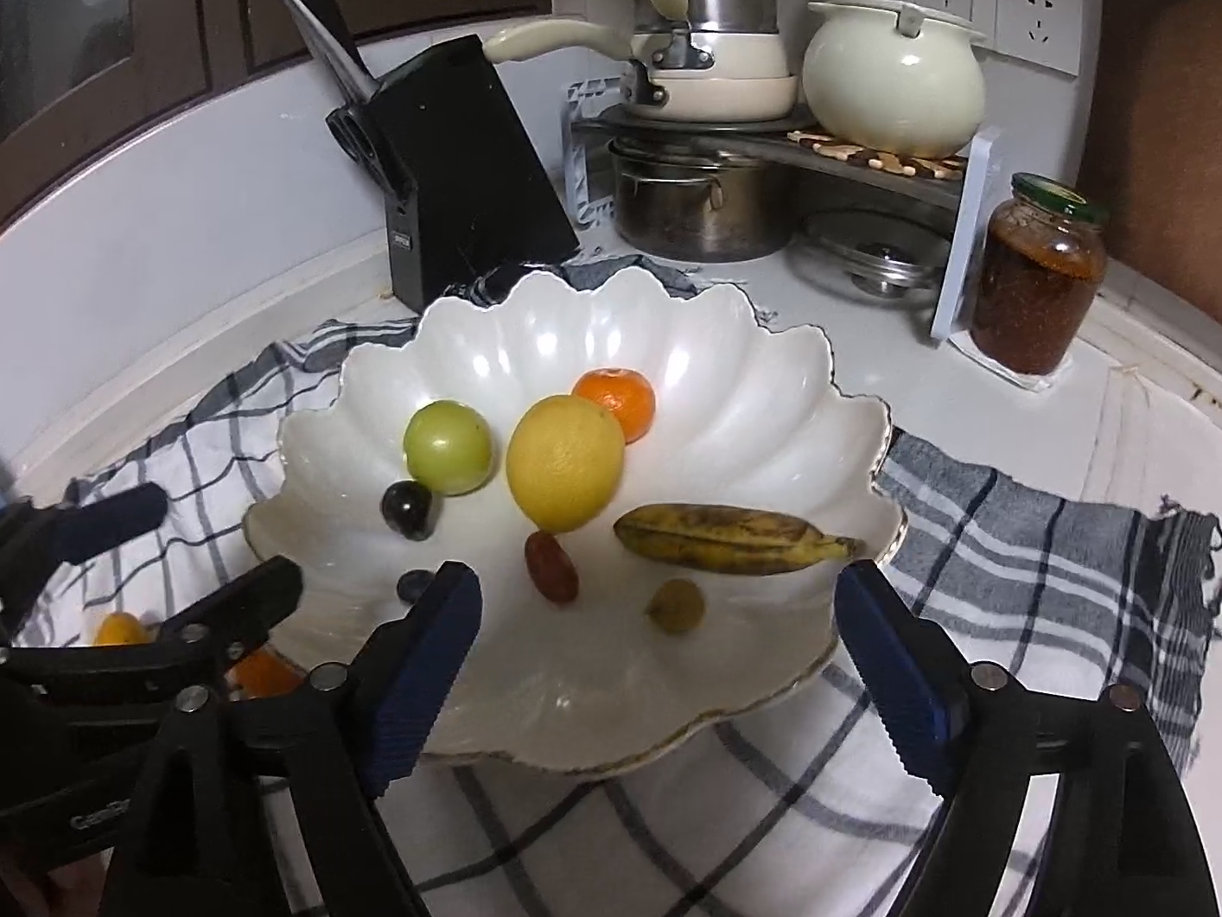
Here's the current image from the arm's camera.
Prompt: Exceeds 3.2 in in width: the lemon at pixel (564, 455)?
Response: no

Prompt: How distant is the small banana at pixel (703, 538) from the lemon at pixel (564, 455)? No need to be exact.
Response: 3 in

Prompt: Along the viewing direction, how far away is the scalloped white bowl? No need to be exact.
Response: 8 in

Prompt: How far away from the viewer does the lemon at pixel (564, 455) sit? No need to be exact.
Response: 9 in

